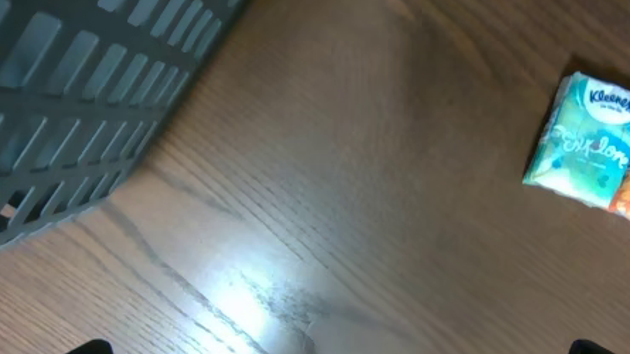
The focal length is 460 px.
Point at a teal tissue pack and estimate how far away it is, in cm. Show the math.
Pixel: (600, 112)
Opposite edges: (568, 195), (610, 84)
Span in the image = √((610 - 568)² + (195 - 84)²) = 119 px
True span ≈ 7.3 cm
Distance from the camera = focal length · true span / span in the image = 460 · 7.3 / 119 = 28.2 cm
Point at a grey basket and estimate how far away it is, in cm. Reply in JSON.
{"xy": [46, 44], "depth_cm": 15.2}
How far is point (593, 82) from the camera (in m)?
0.283
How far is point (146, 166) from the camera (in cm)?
33.3
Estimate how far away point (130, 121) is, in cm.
26.4
